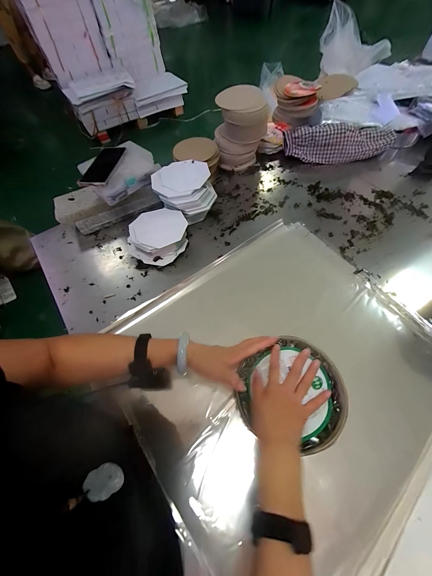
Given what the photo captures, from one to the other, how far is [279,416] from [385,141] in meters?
0.961

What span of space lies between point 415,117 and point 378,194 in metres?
0.370

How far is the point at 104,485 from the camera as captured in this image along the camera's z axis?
0.214 meters

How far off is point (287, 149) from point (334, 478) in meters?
0.925

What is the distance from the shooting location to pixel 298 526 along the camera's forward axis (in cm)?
26.5

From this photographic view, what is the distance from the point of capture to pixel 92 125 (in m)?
2.187

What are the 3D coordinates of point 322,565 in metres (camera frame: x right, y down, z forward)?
(0.150, 0.393, 0.326)

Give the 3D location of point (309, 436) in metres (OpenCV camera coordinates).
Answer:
(0.150, 0.239, 0.372)

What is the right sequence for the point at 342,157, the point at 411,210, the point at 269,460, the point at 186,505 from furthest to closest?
the point at 342,157 > the point at 411,210 > the point at 186,505 > the point at 269,460

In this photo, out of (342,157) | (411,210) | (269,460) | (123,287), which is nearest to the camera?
(269,460)

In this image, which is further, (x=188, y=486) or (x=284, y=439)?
(x=188, y=486)

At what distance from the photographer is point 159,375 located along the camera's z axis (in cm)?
42.4

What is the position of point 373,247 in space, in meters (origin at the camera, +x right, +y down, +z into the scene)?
(0.435, -0.111, 0.636)

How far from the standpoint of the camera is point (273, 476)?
12.15 inches

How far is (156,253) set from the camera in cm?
62.5

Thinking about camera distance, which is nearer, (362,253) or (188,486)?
(188,486)

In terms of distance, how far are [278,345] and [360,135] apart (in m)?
0.811

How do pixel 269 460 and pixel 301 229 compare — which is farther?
pixel 301 229

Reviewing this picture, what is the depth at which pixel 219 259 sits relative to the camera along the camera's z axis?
570 millimetres

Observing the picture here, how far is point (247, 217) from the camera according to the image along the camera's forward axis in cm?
71.4

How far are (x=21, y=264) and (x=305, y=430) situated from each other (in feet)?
5.705

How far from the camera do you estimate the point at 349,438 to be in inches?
16.03

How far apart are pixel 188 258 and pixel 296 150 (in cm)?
57.5
